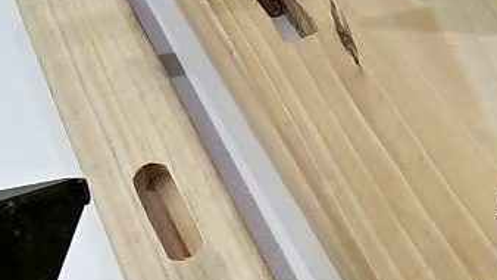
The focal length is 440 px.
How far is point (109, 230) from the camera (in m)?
0.12
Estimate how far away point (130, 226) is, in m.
0.12
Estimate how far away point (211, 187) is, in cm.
13.1
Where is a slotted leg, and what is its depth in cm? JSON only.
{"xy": [108, 111], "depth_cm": 13.9}
